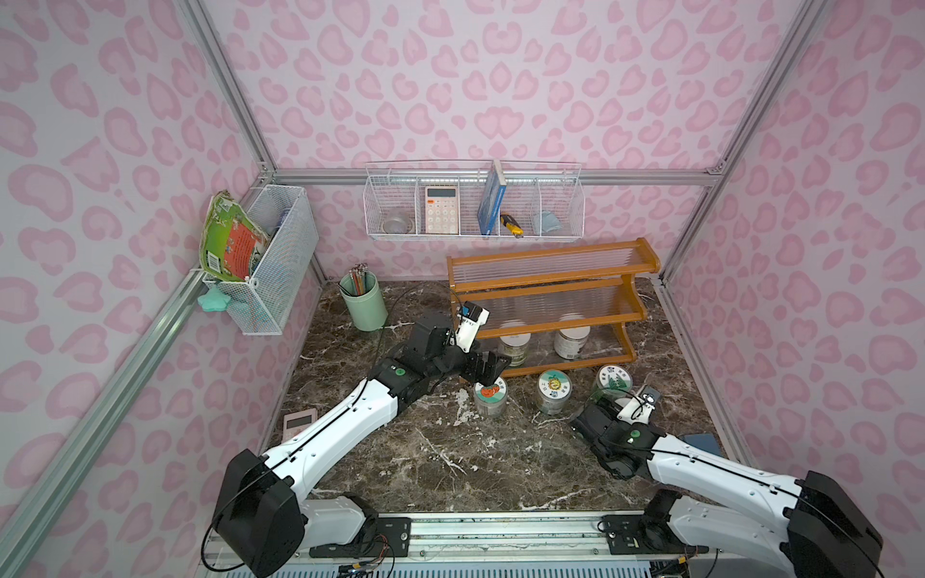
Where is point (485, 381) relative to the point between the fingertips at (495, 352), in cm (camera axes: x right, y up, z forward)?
-2.4, -4.4, -8.8
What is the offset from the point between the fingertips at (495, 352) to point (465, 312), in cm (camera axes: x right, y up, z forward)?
-6.1, 8.7, -9.5
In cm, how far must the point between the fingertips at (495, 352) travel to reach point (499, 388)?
14.3
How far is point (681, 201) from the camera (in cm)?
105.8
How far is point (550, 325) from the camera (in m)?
0.903
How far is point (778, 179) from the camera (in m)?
0.824
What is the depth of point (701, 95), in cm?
84.0
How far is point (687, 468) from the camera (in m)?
0.527
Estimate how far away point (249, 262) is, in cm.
80.9
